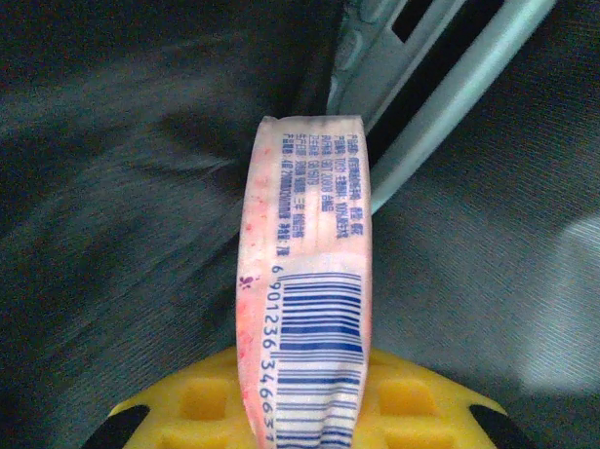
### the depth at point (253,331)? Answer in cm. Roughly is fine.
6 cm

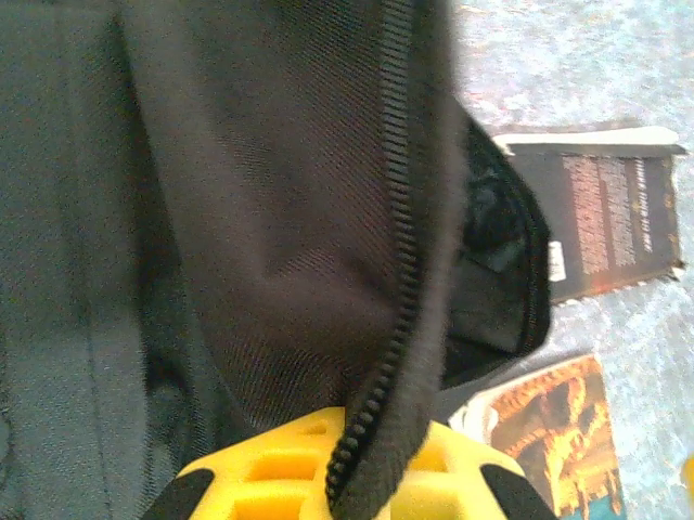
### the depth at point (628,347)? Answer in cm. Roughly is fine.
39 cm

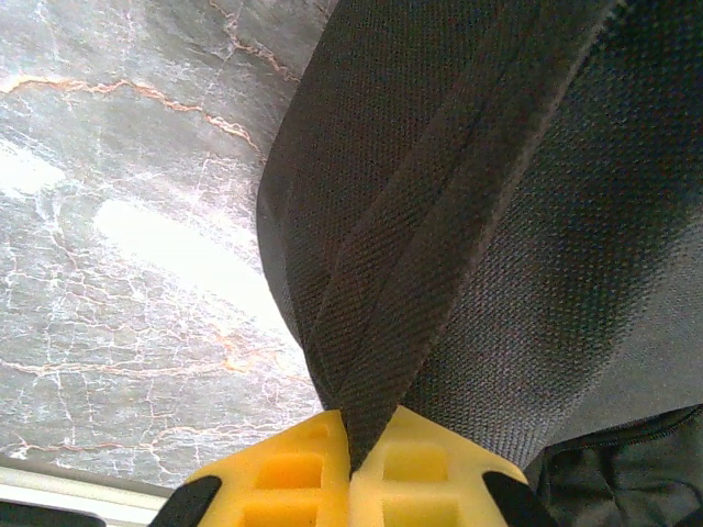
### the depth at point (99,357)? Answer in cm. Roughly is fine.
18 cm

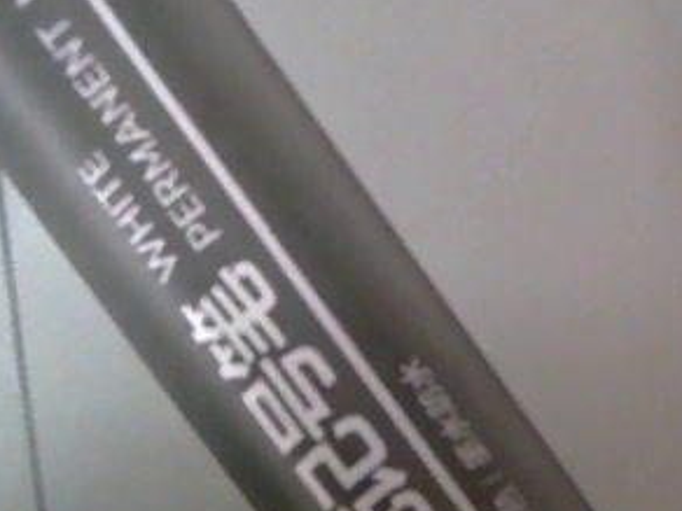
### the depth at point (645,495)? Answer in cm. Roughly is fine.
6 cm

